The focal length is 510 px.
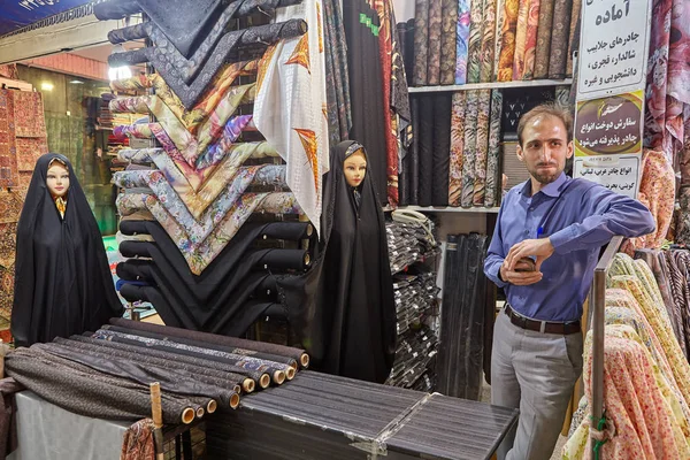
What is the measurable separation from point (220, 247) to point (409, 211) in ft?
5.14

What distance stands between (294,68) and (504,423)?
5.15 ft

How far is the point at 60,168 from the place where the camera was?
8.50 ft

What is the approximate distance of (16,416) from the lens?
6.47ft

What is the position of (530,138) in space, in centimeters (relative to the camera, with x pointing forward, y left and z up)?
(196, -72, 35)

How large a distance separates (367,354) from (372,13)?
1975 mm

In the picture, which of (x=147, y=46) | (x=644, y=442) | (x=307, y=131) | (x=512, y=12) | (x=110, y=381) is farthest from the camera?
(x=512, y=12)

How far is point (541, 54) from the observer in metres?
3.23

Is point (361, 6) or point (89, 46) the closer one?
point (361, 6)

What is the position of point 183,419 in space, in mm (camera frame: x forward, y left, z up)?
(1562, 497, -582)

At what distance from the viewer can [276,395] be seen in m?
1.79

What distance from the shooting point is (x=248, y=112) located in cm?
256

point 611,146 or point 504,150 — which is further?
point 504,150

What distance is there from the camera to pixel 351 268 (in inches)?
93.7

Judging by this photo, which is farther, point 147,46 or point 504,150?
point 504,150

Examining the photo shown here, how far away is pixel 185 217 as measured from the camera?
2.47 meters

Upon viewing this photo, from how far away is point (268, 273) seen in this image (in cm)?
237

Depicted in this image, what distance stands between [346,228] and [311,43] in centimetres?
83

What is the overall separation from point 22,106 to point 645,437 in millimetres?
5132

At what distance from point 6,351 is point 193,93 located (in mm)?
1355

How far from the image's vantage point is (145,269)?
8.63 ft

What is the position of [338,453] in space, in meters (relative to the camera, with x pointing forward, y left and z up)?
(1.55, 0.02, -0.68)

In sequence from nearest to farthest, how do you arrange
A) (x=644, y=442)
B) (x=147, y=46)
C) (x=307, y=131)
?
(x=644, y=442) → (x=307, y=131) → (x=147, y=46)
